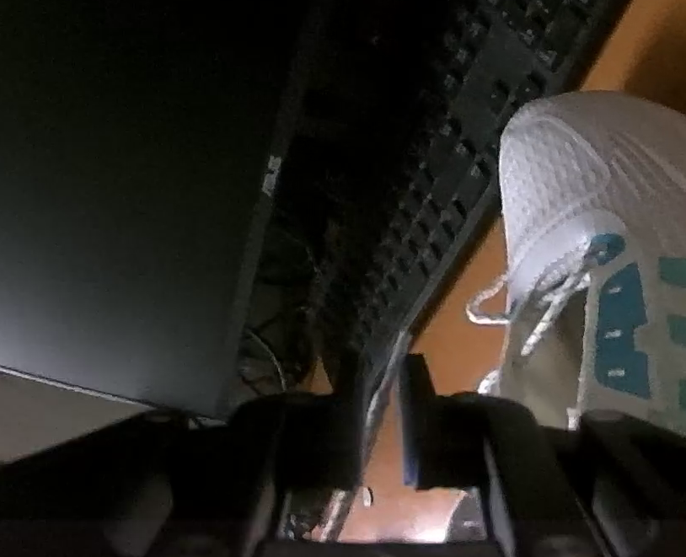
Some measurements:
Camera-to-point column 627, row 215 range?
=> Its depth is about 0.184 metres.
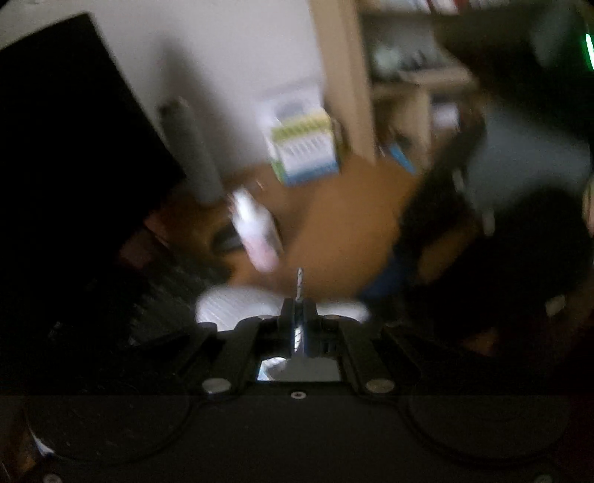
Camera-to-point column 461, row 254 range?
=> Its depth is about 0.106 metres.
